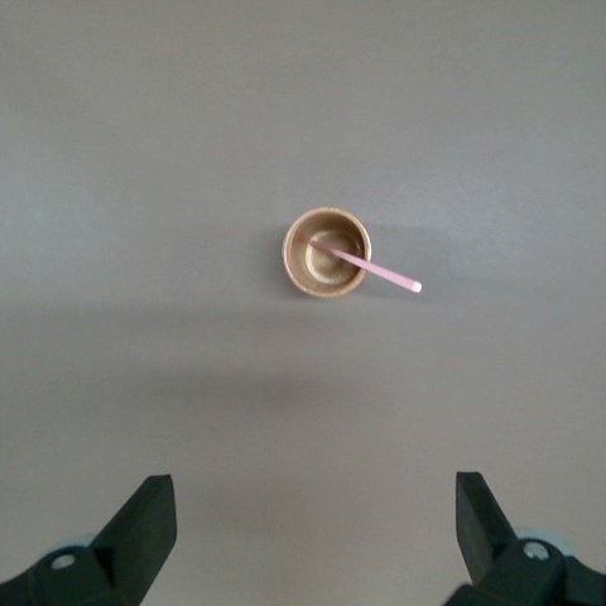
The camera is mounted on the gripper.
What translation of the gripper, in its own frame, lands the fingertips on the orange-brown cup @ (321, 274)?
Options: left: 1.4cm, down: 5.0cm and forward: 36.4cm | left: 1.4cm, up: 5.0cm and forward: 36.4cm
left: 1.4cm, up: 5.0cm and forward: 36.4cm
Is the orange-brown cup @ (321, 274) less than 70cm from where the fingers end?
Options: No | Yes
Yes
